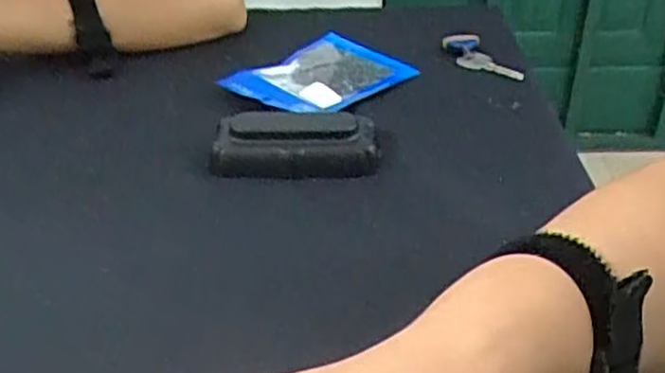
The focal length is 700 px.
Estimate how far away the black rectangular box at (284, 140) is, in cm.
45.9
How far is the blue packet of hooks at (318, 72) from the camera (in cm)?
56.3
